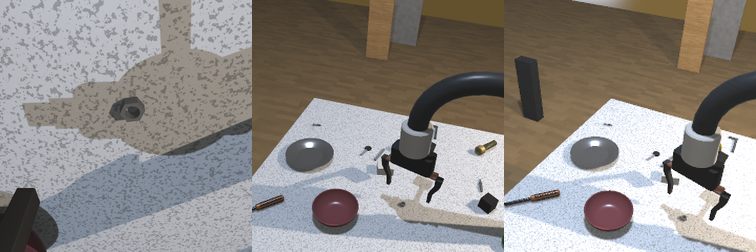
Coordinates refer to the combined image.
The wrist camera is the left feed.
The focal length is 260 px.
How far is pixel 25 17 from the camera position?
0.125 metres

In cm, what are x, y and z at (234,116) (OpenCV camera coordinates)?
(6.8, -0.6, 16.5)

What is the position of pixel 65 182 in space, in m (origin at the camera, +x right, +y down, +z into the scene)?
(-0.046, 0.042, 0.201)

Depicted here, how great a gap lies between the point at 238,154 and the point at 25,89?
0.147 meters

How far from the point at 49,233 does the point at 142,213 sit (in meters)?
0.091

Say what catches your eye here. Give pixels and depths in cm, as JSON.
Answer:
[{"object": "nut", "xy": [131, 114], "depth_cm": 15.9}]

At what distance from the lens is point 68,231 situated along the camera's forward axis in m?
0.245

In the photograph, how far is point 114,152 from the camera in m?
0.182

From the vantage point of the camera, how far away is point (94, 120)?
0.540ft

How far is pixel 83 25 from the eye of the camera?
12.8 centimetres

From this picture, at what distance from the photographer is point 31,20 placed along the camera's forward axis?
12.6 cm

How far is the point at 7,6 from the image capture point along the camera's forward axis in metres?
0.122

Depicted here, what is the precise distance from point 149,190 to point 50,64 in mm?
123

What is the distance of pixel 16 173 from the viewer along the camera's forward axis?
7.61 inches
